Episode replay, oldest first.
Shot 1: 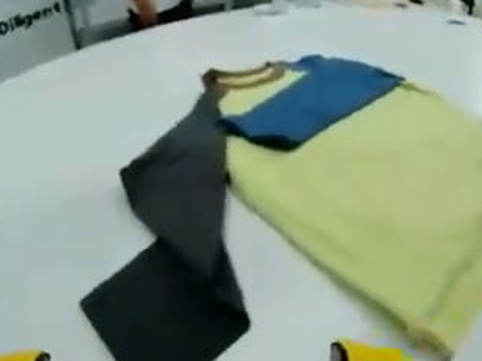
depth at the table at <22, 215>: 26 centimetres
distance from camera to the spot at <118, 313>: 18 centimetres
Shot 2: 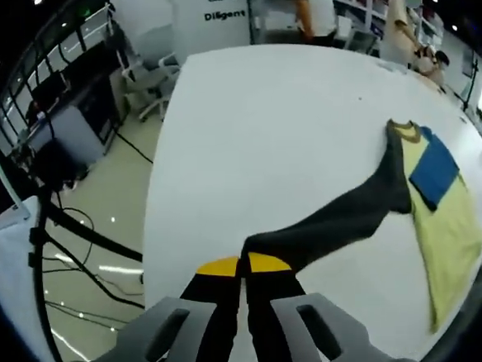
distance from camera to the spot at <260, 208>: 21 centimetres
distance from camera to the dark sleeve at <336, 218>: 17 centimetres
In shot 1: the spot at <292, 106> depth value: 38 centimetres
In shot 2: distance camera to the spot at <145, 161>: 137 centimetres
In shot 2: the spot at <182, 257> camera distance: 18 centimetres
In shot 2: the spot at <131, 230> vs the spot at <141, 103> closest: The spot at <131, 230>
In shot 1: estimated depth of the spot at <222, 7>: 212 centimetres
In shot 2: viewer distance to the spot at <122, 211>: 111 centimetres
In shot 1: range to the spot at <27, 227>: 25 centimetres
